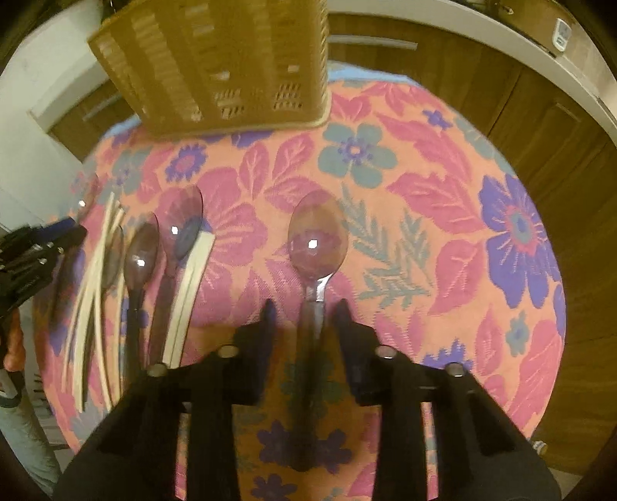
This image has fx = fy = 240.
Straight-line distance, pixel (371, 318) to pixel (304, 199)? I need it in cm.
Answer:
8.5 cm
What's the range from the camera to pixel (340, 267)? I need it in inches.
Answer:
5.4 in
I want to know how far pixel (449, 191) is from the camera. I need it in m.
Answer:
0.149 m
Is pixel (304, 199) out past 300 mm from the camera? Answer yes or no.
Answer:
no
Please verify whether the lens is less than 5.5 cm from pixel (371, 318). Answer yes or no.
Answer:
no
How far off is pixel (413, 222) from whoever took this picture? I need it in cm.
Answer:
14.2 cm
